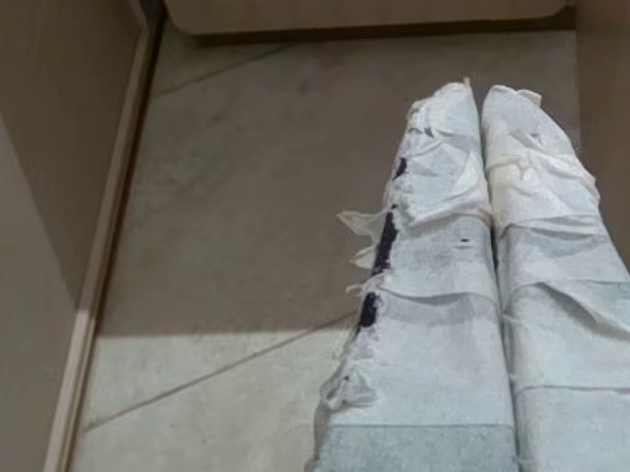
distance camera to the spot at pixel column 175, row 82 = 97.0 centimetres.
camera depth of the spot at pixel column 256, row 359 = 80.0 centimetres.
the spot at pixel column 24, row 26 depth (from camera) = 70.9 centimetres.
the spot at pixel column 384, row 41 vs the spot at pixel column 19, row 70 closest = The spot at pixel column 19, row 70.
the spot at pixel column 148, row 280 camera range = 85.4 centimetres.
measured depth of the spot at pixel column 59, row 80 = 77.1 centimetres.
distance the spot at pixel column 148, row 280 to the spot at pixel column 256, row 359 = 13.7 centimetres.
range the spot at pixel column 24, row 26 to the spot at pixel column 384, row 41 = 40.2 centimetres.
